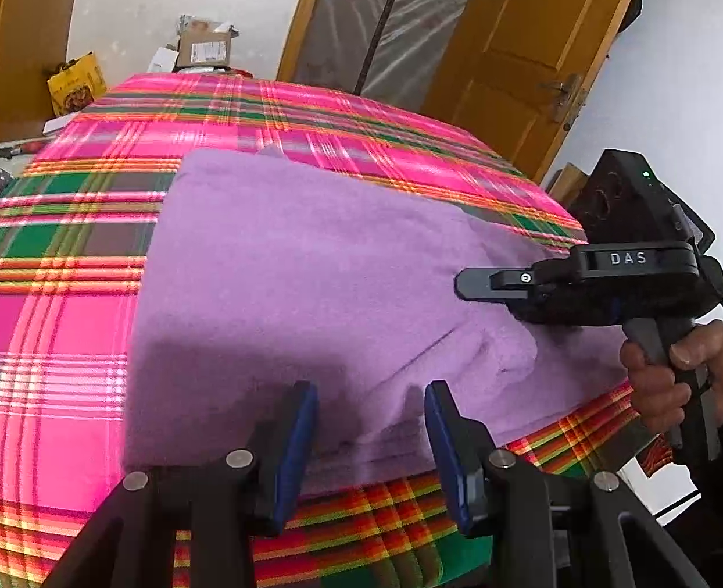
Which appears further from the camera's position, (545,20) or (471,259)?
(545,20)

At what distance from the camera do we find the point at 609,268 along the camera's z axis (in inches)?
5.37

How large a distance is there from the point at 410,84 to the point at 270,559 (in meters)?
2.042

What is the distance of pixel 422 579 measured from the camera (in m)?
0.106

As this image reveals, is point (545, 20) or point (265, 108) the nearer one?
point (265, 108)

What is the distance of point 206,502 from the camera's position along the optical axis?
57mm

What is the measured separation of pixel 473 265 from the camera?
0.741 feet

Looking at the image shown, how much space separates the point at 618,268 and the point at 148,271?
0.215 metres

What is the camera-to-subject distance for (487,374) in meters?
0.163

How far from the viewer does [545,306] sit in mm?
196

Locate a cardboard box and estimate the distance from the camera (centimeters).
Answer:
(205, 49), 97.5 centimeters

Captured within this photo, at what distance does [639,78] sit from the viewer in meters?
0.789

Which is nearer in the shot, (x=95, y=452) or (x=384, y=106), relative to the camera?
(x=95, y=452)

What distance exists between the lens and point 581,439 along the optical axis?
0.178 m

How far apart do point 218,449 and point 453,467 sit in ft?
0.253

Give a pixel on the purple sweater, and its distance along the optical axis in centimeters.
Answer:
(318, 267), 16.7 centimeters

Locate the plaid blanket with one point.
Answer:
(28, 354)

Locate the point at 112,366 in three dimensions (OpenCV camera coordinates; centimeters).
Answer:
(-11.2, 3.2, 12.9)

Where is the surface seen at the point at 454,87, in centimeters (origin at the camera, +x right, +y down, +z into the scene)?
(44.4, -100.8, 148.7)

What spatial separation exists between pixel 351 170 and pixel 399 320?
0.241 m
